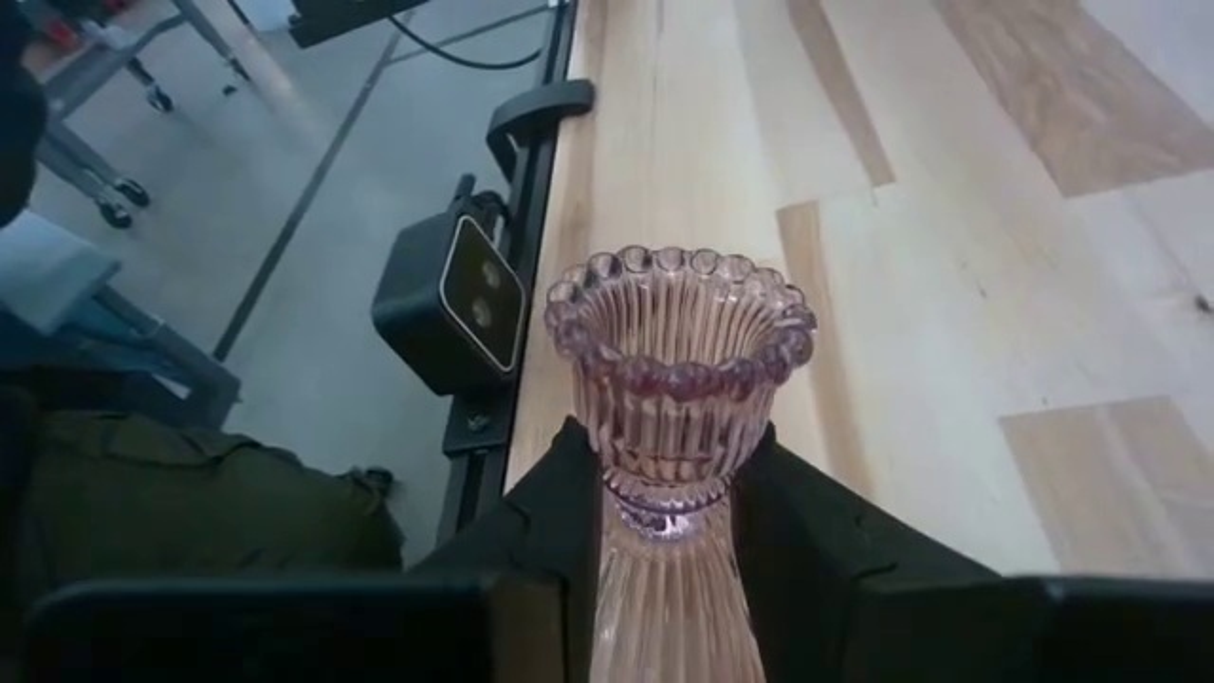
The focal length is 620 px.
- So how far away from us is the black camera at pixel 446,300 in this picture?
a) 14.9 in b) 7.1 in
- b) 7.1 in
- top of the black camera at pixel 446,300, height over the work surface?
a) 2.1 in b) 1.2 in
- a) 2.1 in
